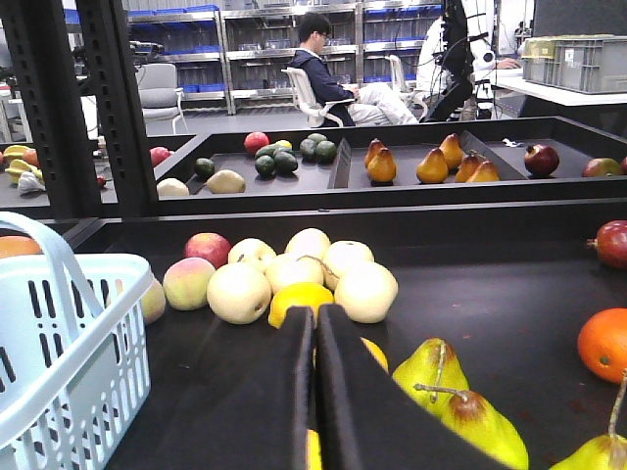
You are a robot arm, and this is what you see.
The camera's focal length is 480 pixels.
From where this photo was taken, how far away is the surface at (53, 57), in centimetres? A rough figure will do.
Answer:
About 86 centimetres.
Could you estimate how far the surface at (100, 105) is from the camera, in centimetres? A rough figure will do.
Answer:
Approximately 84 centimetres.
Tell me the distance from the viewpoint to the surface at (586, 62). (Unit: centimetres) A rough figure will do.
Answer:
It's about 201 centimetres away.
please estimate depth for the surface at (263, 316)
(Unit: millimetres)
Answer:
It's 678 millimetres away.
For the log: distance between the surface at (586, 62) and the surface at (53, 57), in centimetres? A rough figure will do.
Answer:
roughly 199 centimetres
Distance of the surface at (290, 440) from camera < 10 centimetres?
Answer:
yes
